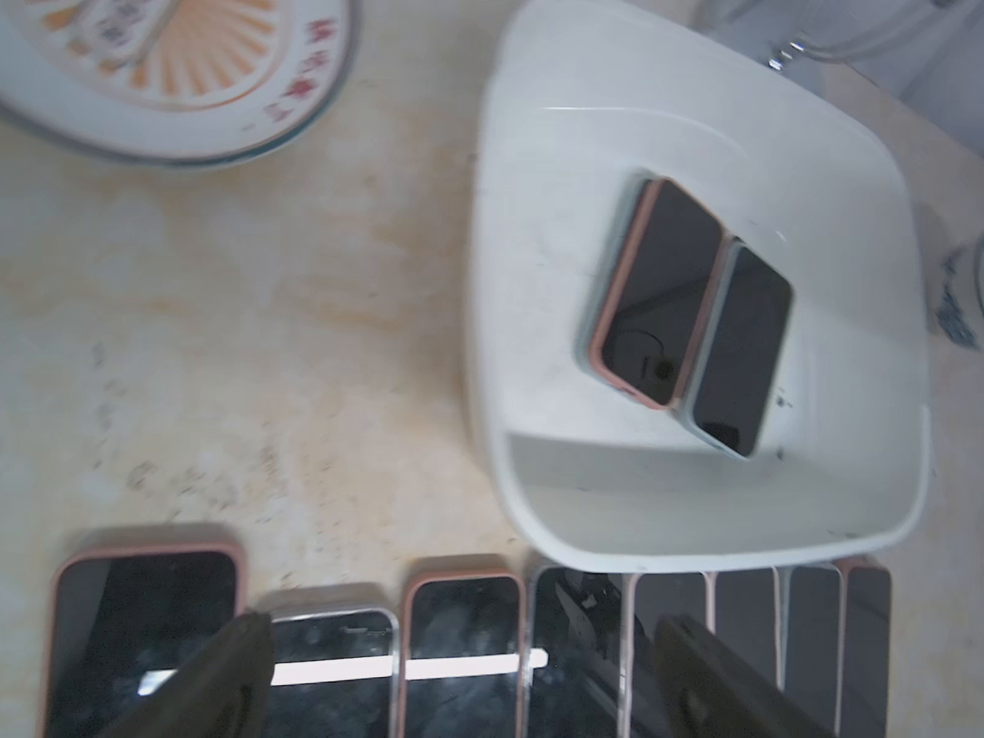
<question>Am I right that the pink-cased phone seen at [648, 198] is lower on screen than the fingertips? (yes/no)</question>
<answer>No.</answer>
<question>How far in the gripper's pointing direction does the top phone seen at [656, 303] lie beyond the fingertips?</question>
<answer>Roughly 21.1 centimetres.</answer>
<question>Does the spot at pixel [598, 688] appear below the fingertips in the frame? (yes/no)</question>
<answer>Yes.</answer>
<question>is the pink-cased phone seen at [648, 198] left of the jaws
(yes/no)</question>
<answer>No.</answer>
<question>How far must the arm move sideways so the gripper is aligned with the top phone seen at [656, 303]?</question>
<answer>14.1 centimetres to the right.</answer>
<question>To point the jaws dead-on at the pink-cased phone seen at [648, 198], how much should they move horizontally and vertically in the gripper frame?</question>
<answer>14.1 centimetres to the right, then 6.7 centimetres up.</answer>
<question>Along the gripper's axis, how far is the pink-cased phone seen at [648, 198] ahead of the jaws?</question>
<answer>Roughly 25.3 centimetres.</answer>
